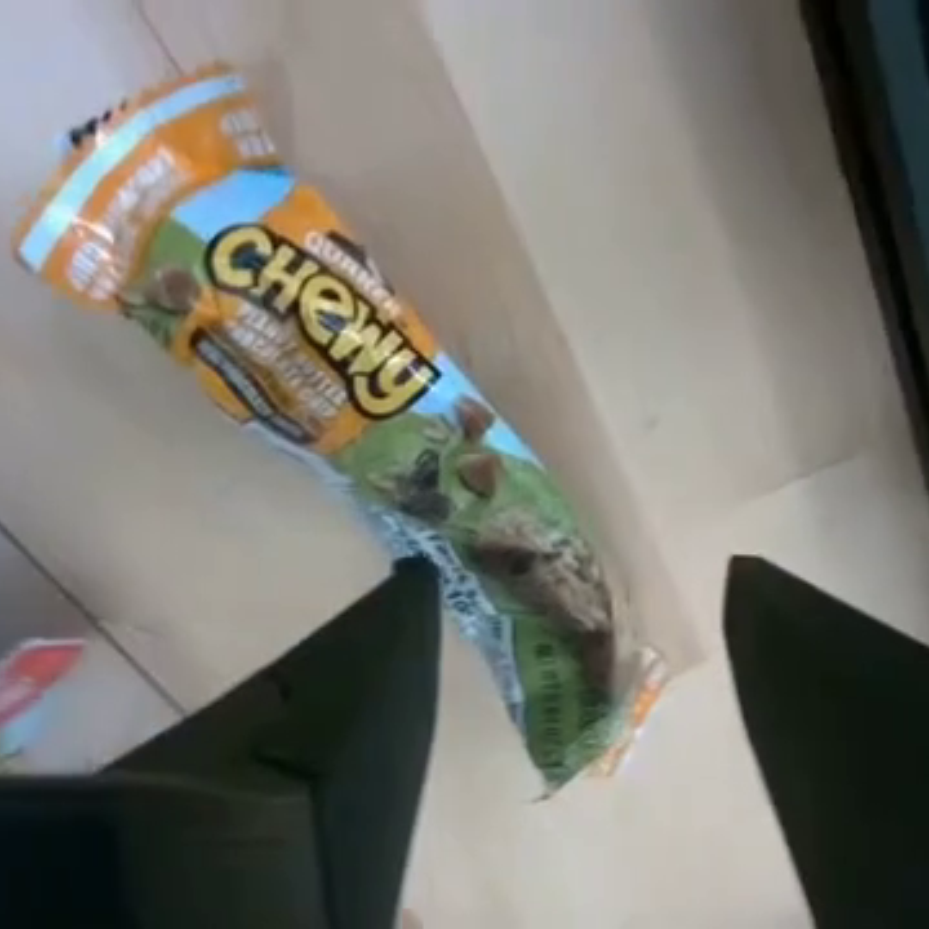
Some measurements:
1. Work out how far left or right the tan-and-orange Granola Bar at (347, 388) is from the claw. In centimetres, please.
3.4 cm to the left
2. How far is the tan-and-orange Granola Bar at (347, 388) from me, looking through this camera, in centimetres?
around 11.4 cm
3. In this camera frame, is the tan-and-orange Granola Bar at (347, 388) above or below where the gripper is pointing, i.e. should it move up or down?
up
